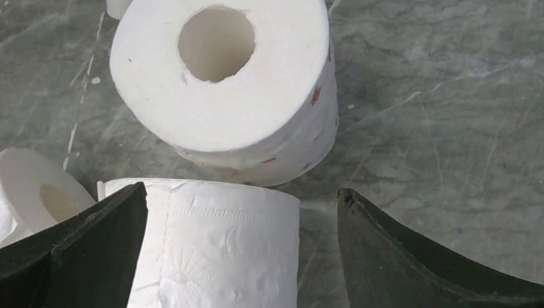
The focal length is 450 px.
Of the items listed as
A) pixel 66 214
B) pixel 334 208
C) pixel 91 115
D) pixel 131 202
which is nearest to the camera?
pixel 131 202

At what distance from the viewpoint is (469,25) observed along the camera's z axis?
0.314 metres

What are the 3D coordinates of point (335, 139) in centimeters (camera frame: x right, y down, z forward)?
(4.4, -1.1, 31.2)

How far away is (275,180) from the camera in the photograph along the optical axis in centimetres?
29.1

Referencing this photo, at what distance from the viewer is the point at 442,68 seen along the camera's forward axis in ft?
1.018

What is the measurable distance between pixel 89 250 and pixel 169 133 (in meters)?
0.113

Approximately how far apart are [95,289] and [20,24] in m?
0.360

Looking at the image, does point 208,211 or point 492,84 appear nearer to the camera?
point 208,211

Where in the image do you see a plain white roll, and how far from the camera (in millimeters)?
(213,287), 201 millimeters

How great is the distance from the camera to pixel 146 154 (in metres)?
0.334

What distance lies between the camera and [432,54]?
314 mm

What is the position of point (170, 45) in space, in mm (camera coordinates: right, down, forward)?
(-51, -54, 219)

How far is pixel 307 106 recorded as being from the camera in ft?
0.690

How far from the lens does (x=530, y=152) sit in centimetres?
29.0

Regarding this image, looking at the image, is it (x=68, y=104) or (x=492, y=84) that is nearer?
(x=492, y=84)

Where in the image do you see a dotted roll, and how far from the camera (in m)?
[222, 60], 0.241 m

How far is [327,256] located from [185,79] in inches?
6.04

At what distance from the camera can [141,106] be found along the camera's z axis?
0.701 ft

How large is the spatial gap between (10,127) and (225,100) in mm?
246
